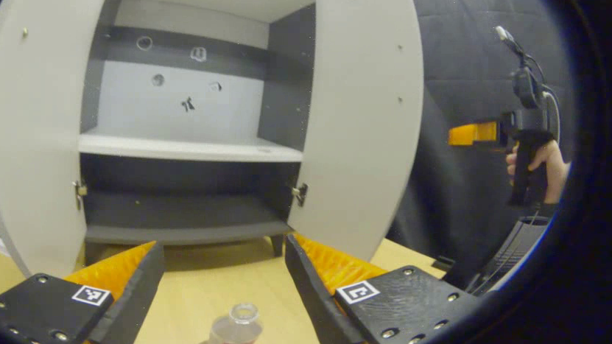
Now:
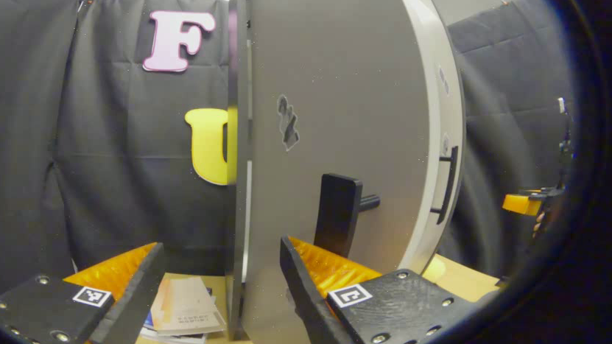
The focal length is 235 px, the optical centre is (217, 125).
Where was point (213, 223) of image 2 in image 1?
hidden
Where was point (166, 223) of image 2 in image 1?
hidden
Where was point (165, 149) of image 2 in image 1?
hidden
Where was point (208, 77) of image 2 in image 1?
hidden
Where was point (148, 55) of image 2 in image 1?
out of view
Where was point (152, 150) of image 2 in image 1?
hidden
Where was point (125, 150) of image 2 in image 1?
hidden
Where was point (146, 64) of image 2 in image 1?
out of view
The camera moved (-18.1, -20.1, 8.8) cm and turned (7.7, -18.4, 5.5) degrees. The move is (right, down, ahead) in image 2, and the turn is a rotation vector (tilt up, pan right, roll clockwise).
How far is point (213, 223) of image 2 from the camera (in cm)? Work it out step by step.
Match in image 1: hidden, so can't triangulate
Estimated depth: about 79.2 cm
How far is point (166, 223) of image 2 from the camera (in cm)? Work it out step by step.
Match in image 1: hidden, so can't triangulate
Estimated depth: about 76.6 cm
